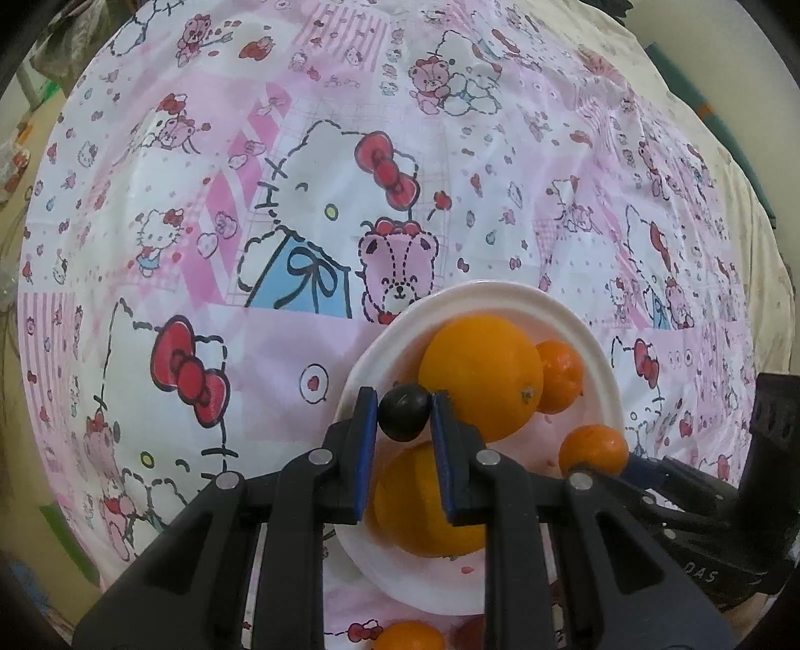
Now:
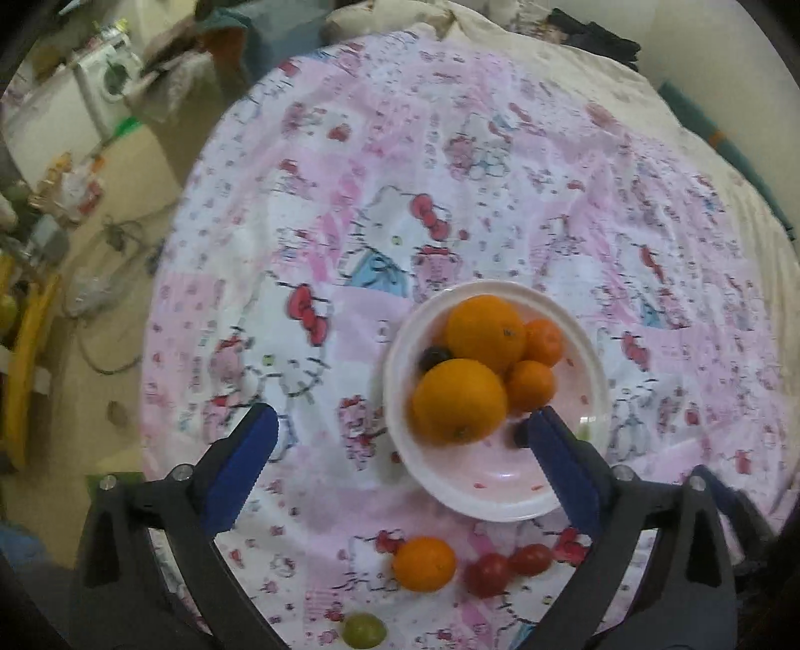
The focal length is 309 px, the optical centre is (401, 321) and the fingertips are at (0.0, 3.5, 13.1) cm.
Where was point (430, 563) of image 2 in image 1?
out of view
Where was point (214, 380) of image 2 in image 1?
[97, 472]
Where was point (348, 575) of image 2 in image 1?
out of view
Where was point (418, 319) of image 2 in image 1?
[376, 358]
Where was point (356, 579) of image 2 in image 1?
out of view
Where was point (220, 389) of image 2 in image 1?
[107, 488]
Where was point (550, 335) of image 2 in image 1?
[570, 369]
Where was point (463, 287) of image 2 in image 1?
[447, 295]
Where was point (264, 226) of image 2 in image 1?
[122, 211]
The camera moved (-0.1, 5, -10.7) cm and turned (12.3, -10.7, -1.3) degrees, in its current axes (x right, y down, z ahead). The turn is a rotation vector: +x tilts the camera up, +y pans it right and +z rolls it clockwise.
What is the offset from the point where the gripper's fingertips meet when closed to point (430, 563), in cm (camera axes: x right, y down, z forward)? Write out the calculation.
In image 1: out of view, so can't triangulate
Estimated depth: about 15.5 cm
Right of the camera: about 1.9 cm
Down from the camera: about 15.9 cm
Offset = (right, down, depth) - fingertips = (1.9, 15.9, 15.5) - (0.0, 3.5, 13.1) = (1.9, 12.4, 2.4) cm
Between the fingers? no
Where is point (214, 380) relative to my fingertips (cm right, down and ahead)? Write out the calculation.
In image 1: (97, 472)
Lens distortion: too large to triangulate
Estimated depth: about 19.9 cm
Right of the camera: about -14.1 cm
Down from the camera: about 4.5 cm
Offset = (right, down, depth) - fingertips = (-14.1, 4.5, 19.9) - (0.0, 3.5, 13.1) = (-14.1, 1.0, 6.8) cm
Between the fingers? no
